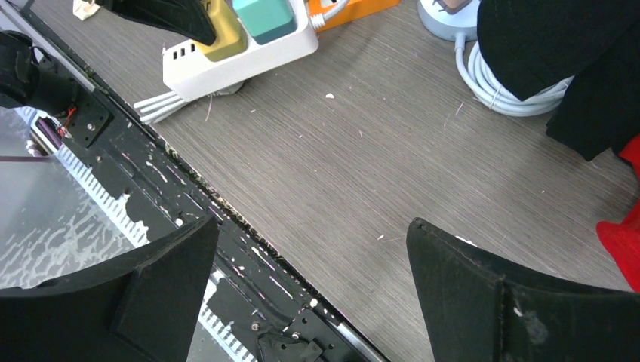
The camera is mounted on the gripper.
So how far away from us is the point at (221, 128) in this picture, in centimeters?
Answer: 44.9 centimeters.
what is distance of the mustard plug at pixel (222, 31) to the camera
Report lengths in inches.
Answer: 11.1 inches.
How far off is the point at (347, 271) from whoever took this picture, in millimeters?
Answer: 377 millimeters.
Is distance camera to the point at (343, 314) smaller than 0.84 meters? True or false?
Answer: True.
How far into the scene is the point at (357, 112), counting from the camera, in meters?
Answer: 0.397 meters.
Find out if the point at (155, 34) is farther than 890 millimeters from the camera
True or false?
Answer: False.
